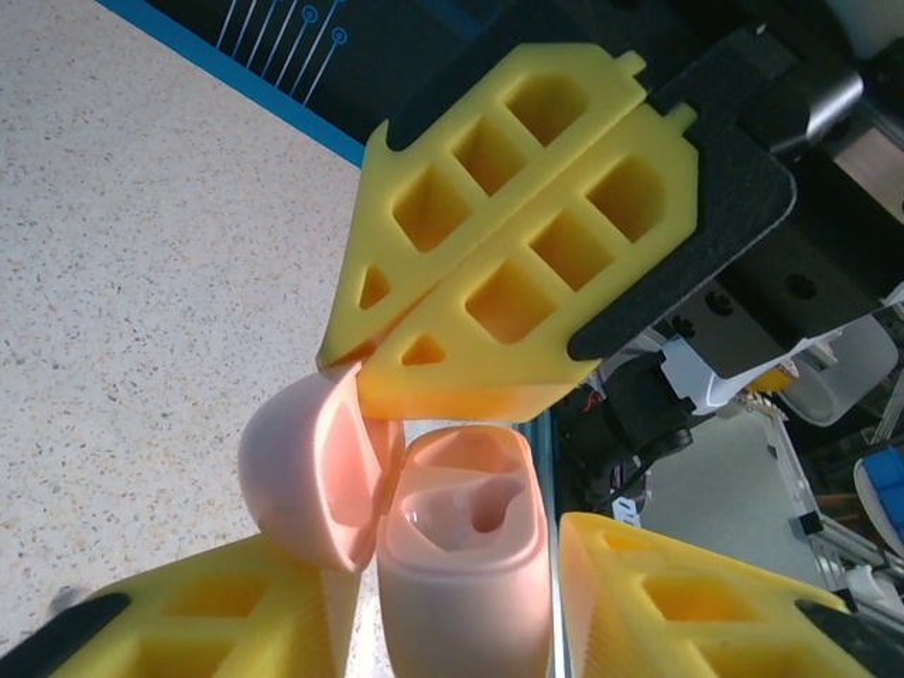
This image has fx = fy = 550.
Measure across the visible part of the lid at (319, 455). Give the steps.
Physical span ≈ 2.5 cm
Edges: (289, 550), (349, 366)
Span in pixels = √((349 − 289)² + (550 − 366)²) = 194 px
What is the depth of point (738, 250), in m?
0.076
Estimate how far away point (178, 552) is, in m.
0.314
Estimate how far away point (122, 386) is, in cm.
34.9
